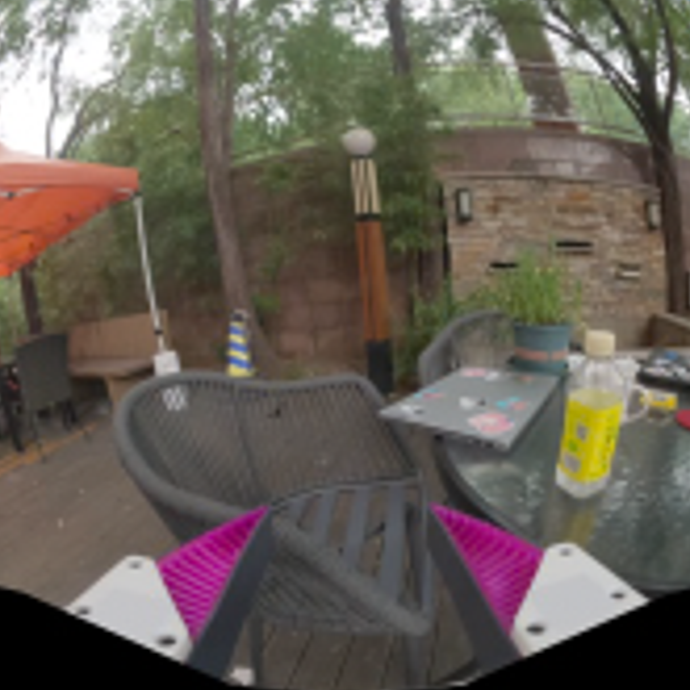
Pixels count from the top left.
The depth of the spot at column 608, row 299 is 2.93 m.
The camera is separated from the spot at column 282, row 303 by 3.59 m.
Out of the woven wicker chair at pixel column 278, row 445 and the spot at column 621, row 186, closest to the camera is the woven wicker chair at pixel column 278, row 445.
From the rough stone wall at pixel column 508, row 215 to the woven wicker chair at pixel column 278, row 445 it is 3.16 m.
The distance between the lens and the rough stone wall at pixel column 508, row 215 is 3.10 m.
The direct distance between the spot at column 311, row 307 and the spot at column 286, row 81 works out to 2.33 m.
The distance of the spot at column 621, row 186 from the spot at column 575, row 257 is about 1.04 m.
